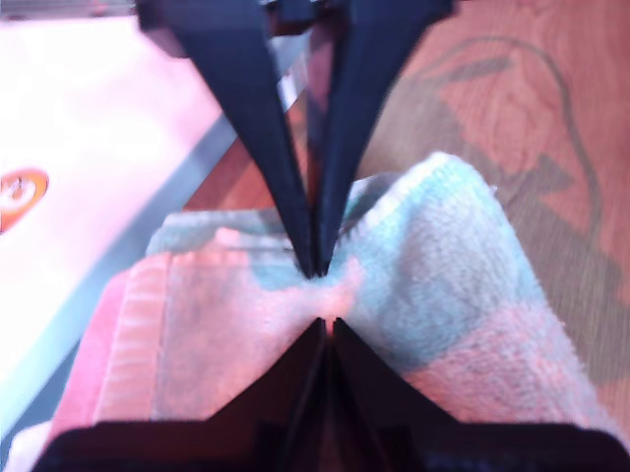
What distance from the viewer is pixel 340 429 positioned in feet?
0.360

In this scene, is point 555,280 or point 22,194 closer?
point 555,280

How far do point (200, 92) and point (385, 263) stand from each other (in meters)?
0.172

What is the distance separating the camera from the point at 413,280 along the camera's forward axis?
4.86 inches

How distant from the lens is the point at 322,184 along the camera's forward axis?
12.9 cm

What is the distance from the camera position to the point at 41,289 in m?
0.181

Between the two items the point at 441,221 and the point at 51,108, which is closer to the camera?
the point at 441,221

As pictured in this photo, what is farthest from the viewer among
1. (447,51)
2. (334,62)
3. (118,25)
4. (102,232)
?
(118,25)

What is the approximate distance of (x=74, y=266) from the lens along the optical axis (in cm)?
18.7

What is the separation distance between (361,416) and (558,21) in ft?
0.864

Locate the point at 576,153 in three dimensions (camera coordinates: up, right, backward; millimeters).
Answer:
(36, 107, -188)

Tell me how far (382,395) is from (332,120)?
0.072 meters

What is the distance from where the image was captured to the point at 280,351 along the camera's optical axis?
0.128 m

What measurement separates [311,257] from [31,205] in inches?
6.11

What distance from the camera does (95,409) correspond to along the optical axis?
4.72 inches

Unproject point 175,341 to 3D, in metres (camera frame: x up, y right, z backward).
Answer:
(-0.030, -0.043, -0.130)

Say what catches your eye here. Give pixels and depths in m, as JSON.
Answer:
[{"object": "towel", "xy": [442, 276], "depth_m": 0.118}]

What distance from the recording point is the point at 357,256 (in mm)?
139
